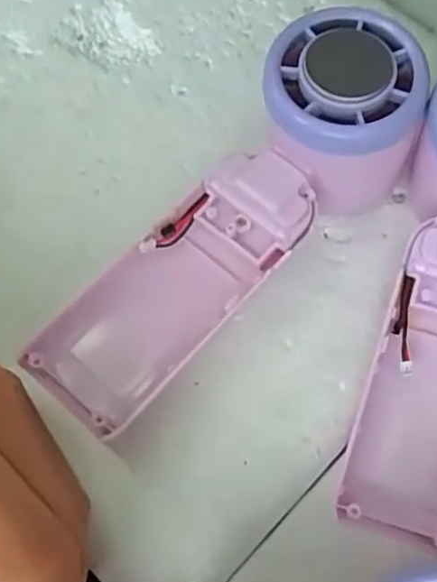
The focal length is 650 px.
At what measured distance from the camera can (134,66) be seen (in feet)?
0.94

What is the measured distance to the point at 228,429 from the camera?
22.3cm

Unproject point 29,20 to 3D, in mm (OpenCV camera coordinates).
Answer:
(-82, -119, 298)

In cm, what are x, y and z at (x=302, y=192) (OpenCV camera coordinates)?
(2.9, -3.4, 22.2)

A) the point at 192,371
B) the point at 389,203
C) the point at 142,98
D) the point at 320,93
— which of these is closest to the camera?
the point at 320,93

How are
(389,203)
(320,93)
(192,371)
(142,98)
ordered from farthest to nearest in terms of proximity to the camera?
(142,98) → (389,203) → (192,371) → (320,93)

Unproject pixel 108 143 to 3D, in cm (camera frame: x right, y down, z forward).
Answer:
(-4.4, -6.0, 27.4)

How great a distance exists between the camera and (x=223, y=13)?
0.965ft

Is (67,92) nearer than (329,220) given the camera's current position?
No

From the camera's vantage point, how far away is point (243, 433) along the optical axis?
22.3 centimetres

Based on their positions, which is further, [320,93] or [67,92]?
[67,92]

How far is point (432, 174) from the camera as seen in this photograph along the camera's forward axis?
8.55 inches

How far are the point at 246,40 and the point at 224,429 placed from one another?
172 mm

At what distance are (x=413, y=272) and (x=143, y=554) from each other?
0.13 meters

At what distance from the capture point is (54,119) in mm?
278

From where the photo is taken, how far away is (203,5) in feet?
0.97

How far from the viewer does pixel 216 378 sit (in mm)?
230

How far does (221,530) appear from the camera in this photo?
0.22 meters

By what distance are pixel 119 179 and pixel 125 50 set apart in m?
0.07

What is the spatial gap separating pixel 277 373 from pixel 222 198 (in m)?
0.07

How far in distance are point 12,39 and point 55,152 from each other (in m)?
0.06

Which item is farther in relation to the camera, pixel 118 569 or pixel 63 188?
pixel 63 188

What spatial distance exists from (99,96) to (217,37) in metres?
0.06
